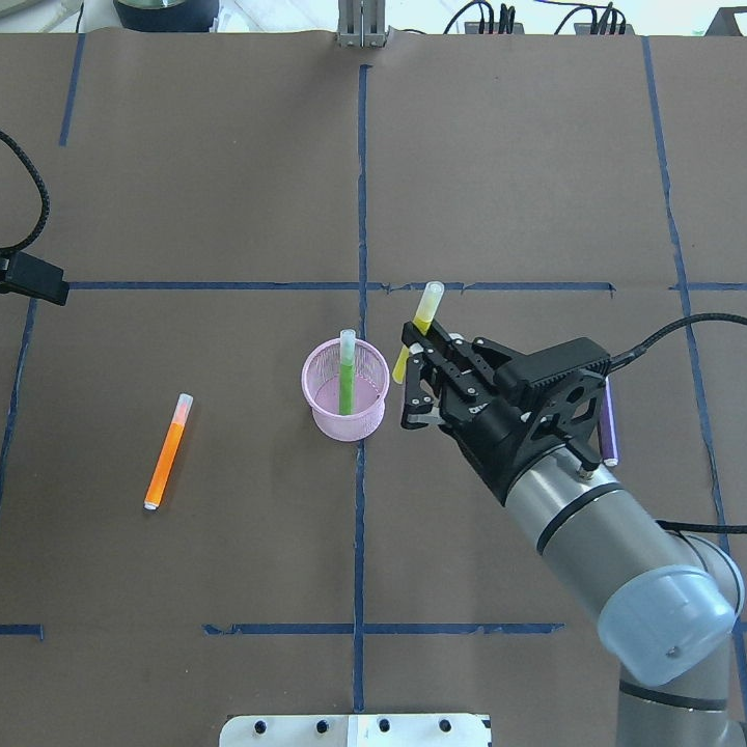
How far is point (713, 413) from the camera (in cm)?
84.7
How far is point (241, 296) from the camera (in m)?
0.892
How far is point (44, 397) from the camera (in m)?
0.844
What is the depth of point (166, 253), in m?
0.912
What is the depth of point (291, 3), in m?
1.203
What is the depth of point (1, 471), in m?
0.816
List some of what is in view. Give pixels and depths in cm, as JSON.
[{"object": "green highlighter pen", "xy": [346, 392], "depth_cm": 79.3}, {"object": "orange highlighter pen", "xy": [185, 400], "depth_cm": 83.4}, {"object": "pink mesh pen holder", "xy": [344, 392], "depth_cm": 79.3}, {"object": "blue saucepan with lid", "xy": [139, 16], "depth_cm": 110.5}, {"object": "aluminium frame post", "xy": [362, 24], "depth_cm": 99.2}]
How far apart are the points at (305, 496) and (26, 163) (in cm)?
58.9
